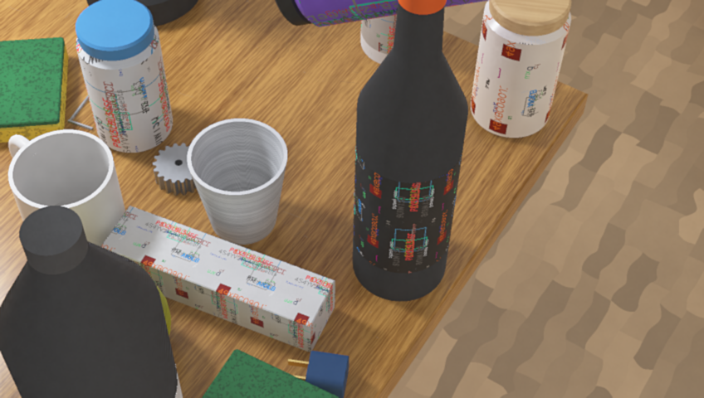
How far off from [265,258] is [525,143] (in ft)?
0.891

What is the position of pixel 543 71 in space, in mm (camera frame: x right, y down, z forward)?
(158, -105, 920)

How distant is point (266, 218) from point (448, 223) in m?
0.153

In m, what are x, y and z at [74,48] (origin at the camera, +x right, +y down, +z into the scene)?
(-0.262, -0.142, 1.049)

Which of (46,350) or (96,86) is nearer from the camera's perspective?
(46,350)

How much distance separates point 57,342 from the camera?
0.558 meters

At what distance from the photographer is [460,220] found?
0.932m

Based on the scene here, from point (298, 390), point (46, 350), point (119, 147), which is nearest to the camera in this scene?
point (46, 350)

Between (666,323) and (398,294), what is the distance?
3.964ft

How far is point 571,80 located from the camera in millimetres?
2318

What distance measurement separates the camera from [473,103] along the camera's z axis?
987 millimetres

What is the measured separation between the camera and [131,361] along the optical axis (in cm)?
57.7

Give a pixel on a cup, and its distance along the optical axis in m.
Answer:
[239, 169], 0.923 m

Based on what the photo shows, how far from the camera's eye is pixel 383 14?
0.796 m

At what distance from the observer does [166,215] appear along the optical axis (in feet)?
3.051

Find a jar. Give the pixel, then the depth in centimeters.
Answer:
[124,75], 88.9 centimeters

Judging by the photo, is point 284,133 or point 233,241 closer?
point 233,241

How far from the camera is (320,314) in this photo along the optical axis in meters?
0.837

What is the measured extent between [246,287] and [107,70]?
0.209 m
